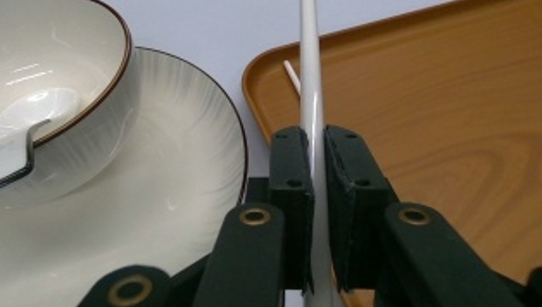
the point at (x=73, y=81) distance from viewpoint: 209 mm
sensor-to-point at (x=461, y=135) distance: 219 mm
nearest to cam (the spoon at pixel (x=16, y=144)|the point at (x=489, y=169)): The spoon at pixel (x=16, y=144)
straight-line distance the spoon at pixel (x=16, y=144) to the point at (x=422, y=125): 202 mm
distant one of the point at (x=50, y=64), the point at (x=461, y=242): The point at (x=50, y=64)
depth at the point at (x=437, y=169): 206 mm
